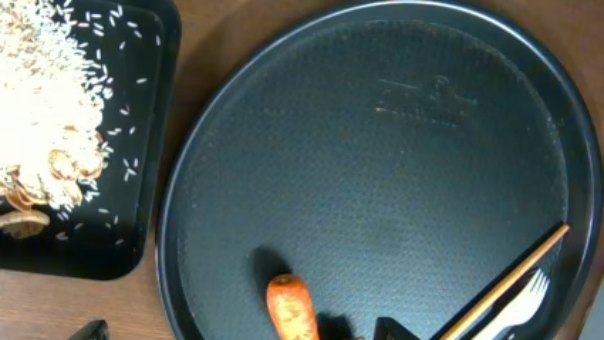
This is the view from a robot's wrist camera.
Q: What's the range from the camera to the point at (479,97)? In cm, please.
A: 37.7 cm
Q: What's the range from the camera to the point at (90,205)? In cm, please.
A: 30.8 cm
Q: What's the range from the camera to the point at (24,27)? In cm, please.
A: 27.0 cm
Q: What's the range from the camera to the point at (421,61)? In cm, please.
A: 35.7 cm
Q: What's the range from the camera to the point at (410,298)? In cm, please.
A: 39.5 cm
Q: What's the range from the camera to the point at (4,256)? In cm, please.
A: 28.1 cm
